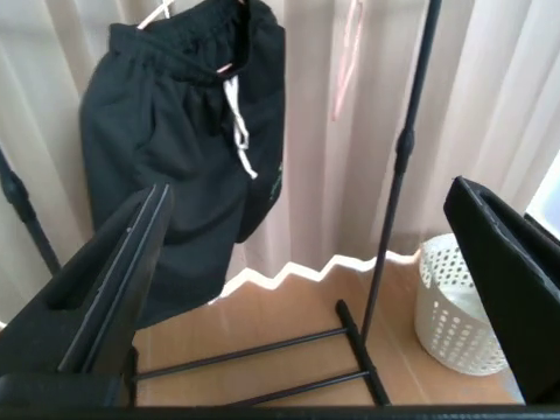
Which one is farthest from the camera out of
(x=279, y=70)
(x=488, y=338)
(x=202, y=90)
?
(x=488, y=338)

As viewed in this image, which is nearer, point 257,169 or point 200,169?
point 200,169

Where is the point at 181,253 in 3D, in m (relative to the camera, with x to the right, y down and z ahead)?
(-0.171, 0.075, 0.663)

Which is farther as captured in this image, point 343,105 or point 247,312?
point 247,312

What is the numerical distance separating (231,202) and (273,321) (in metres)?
0.818

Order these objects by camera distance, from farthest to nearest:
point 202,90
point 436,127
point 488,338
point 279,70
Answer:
1. point 436,127
2. point 488,338
3. point 279,70
4. point 202,90

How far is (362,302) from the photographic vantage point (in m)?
1.478

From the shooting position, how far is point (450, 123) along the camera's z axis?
4.142 feet

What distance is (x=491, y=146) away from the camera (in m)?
1.391

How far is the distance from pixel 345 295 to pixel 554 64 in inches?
41.77

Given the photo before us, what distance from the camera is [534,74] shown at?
122.8cm

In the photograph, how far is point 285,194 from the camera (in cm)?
135.6

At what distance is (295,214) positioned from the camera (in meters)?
1.410

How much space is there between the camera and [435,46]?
108.4 centimetres

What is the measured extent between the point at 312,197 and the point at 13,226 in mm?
925

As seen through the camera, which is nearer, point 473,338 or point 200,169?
point 200,169

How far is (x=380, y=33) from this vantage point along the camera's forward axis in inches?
41.13

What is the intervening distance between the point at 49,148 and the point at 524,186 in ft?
5.684

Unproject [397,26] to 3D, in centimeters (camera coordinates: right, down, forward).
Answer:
(31.6, -49.7, 102.9)

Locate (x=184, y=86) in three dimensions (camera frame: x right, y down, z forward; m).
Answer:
(-0.139, -0.180, 0.559)

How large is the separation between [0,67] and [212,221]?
0.636 m

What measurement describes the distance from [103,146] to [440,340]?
113.5 cm

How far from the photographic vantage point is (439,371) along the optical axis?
1.263 m
